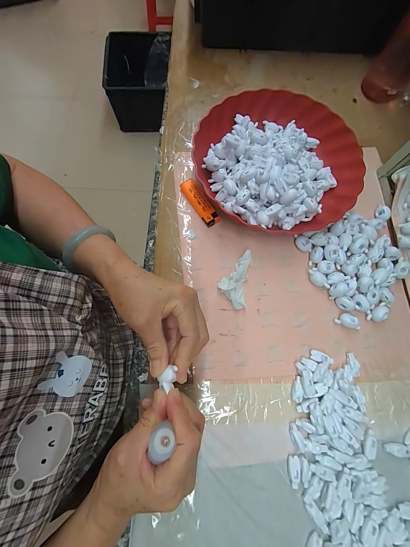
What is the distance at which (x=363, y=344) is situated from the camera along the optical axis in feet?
0.988

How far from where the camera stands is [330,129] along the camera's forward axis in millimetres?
362

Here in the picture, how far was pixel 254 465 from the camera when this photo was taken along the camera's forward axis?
0.842ft

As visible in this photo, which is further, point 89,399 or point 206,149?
point 206,149

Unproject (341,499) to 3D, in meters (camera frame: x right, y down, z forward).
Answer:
(0.149, 0.248, 0.244)

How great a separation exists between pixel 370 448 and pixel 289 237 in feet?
0.908

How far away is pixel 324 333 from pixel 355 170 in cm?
24.7

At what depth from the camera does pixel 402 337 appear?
305 mm

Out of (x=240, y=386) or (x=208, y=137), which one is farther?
(x=208, y=137)

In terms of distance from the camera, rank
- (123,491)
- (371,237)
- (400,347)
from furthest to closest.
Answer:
1. (371,237)
2. (400,347)
3. (123,491)

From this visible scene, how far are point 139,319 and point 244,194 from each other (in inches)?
8.33

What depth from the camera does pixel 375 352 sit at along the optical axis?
0.980ft

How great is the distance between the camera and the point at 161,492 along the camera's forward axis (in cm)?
17.0

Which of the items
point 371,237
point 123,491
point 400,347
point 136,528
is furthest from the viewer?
point 371,237

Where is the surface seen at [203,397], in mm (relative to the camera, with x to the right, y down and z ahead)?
(-1, 151, 271)

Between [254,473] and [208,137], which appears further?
[208,137]

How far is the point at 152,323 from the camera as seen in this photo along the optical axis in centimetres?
21.2

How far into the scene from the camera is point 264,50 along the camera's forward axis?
458 millimetres

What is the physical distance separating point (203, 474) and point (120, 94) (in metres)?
1.439

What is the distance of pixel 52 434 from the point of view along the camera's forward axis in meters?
0.176

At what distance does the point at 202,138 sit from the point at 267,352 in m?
0.323

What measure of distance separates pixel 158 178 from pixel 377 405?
0.443 m

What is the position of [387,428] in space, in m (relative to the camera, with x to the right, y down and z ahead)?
(0.224, 0.190, 0.274)
